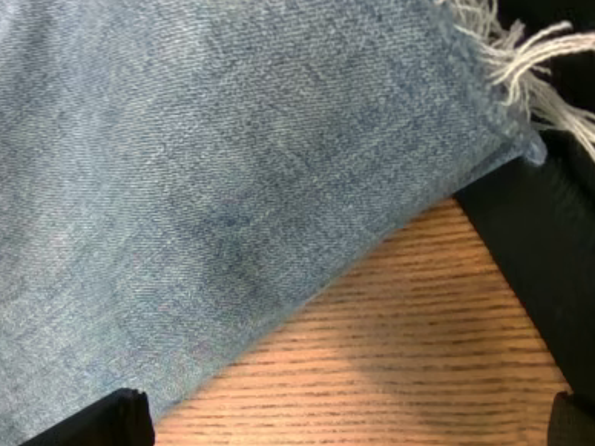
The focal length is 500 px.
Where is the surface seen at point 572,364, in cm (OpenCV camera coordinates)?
(6.2, 3.2, 10.4)

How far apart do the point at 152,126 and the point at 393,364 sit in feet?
0.269

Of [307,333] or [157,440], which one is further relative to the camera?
[157,440]

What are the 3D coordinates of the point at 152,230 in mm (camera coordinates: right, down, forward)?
(-36, 2, 129)

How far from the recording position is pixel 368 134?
0.101m

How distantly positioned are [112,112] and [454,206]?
0.085 metres

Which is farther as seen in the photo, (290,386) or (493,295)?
(290,386)

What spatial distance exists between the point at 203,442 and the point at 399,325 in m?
0.072

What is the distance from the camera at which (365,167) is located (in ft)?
0.344

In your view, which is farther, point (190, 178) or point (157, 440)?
point (157, 440)

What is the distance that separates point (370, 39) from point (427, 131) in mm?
21

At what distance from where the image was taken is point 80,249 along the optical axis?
0.144 metres

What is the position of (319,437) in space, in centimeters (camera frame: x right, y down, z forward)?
(0.6, 5.9, 13.5)

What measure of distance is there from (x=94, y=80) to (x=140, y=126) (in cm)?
1.8

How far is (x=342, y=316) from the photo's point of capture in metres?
0.125

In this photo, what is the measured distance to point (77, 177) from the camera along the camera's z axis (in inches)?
5.45

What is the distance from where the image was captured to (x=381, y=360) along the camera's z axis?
0.407ft

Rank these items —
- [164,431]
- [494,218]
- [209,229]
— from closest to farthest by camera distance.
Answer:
[494,218] < [209,229] < [164,431]

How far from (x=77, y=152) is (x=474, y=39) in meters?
0.102

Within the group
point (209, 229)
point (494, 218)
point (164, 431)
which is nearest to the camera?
point (494, 218)

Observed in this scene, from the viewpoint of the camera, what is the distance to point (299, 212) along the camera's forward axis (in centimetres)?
11.5

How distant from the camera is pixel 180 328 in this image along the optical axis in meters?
0.135

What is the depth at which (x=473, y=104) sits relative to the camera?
0.300ft
